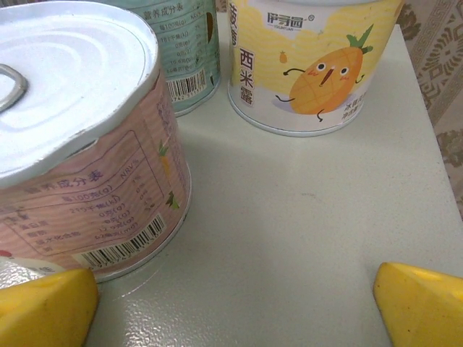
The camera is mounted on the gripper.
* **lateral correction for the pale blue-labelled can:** left
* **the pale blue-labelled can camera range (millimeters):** 117
